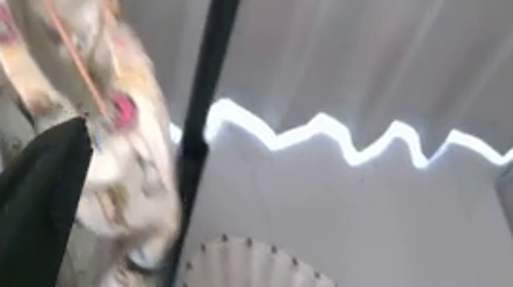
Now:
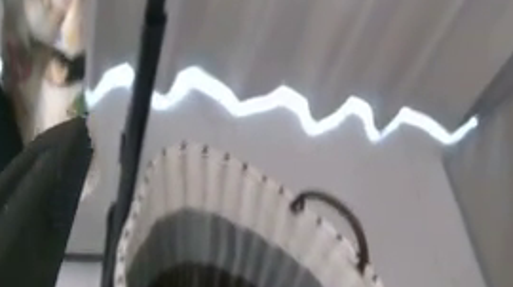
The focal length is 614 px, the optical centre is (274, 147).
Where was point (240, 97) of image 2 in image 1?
[277, 130]
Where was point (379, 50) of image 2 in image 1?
[429, 77]
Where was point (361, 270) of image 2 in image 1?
out of view
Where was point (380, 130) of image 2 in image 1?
[428, 155]
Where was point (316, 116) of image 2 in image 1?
[358, 145]
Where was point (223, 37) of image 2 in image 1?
[257, 70]
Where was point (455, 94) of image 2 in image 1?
[510, 117]
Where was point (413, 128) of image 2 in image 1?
[462, 148]
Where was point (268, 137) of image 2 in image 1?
[308, 170]
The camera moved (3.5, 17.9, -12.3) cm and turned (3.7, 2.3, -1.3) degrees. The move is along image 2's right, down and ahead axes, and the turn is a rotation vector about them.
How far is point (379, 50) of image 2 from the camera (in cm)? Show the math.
Same point in image 1: (429, 77)
Lens distortion: small
Without the rotation = (429, 77) rotated by (-3.7, -2.3, 1.3) degrees = (403, 121)
Disparity in y = 121 − 50 = 71 px
Pixels from centre = 121 − 147 = -26 px
Depth = (focal length × move down − pixels from centre × move ahead) / disparity = (614 × 17.9 − (-26) × (-12.3)) / 71 = (10990.6 − 319.8) / 71 = 10670.8 / 71 = 150.3 cm
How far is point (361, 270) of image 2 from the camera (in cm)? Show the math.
Same point in image 1: out of view, so can't triangulate
Depth ≈ 89.7 cm
